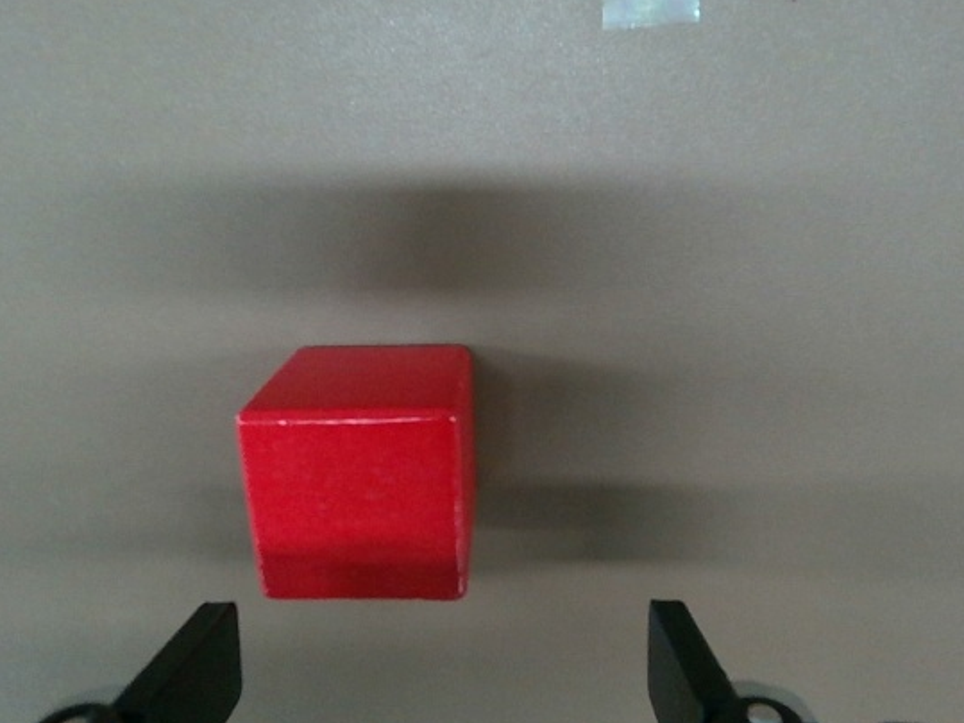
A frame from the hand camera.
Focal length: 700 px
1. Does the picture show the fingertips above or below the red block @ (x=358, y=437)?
In the picture, the fingertips are below the red block @ (x=358, y=437).
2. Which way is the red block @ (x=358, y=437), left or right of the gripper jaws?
Looks like left.
